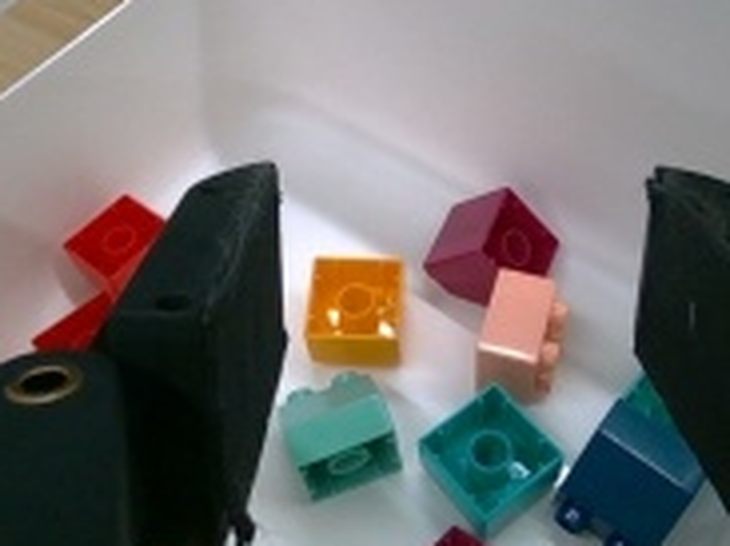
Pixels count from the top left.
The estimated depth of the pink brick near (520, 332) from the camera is 272 millimeters.
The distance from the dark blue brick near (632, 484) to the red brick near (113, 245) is 198 millimeters.
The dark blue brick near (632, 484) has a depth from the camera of 247 millimeters.
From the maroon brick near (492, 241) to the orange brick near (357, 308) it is 53 millimeters.
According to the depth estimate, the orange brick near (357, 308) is 304 millimeters from the camera.
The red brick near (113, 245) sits 324 millimeters from the camera.
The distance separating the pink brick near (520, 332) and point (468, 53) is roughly 96 millimeters.
